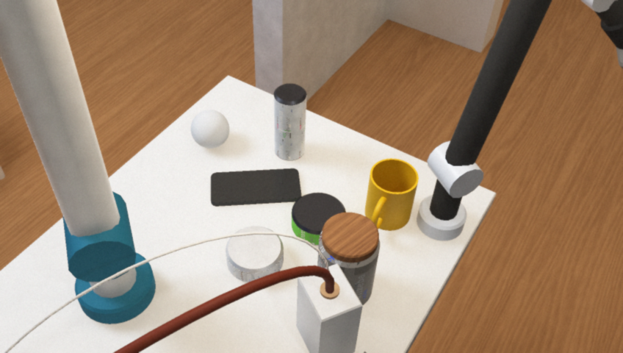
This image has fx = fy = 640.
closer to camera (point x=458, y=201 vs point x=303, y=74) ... Point x=458, y=201
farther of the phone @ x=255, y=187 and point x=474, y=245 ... Point x=474, y=245
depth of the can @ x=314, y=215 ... 39 inches
